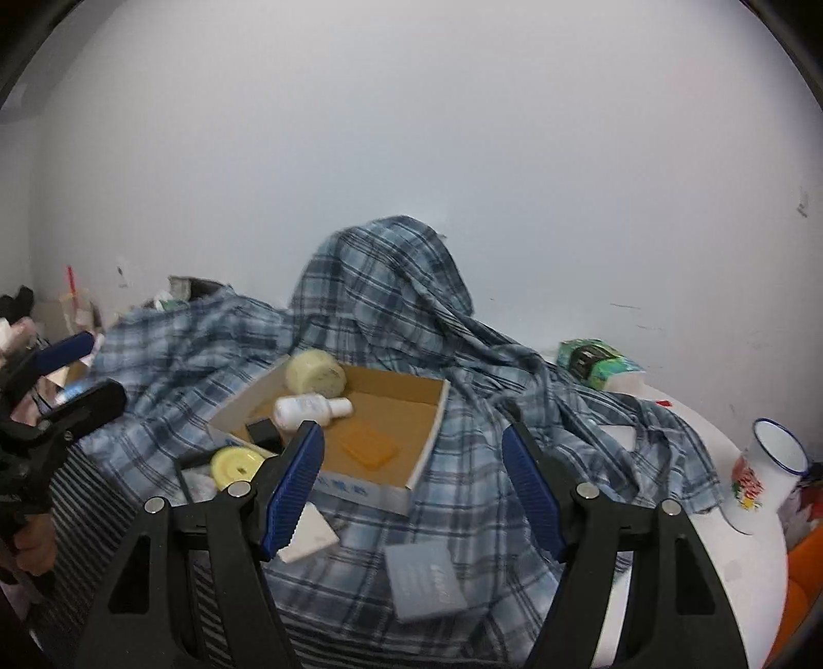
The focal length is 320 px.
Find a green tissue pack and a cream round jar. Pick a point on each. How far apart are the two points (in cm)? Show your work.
Green tissue pack: pixel (597, 361), depth ≈ 42.4 cm
Cream round jar: pixel (315, 372), depth ≈ 36.1 cm
Offset in the image plane ≈ 39.9 cm
Depth offset = 42.4 - 36.1 = 6.3 cm
Straight-line distance = √(offset in the image plane² + depth offset²) = √(39.9² + 6.3²) = 40.4 cm
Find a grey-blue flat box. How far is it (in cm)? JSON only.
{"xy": [425, 579], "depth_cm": 17.6}
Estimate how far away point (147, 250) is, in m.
0.660
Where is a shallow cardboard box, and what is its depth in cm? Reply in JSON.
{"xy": [396, 489], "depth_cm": 23.7}
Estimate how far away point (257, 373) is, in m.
0.441
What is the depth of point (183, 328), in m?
0.448
